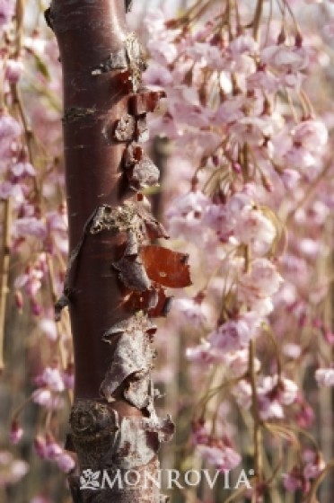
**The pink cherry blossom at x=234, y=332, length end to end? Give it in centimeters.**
Best guess, 3.4 cm.

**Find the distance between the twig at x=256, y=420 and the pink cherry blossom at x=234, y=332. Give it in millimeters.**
Close to 59 mm.

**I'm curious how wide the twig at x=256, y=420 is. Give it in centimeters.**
My estimate is 0.3 cm.

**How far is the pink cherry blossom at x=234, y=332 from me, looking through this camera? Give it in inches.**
About 36.0 in.

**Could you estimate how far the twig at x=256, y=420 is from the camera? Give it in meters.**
I'd say 0.900 m.

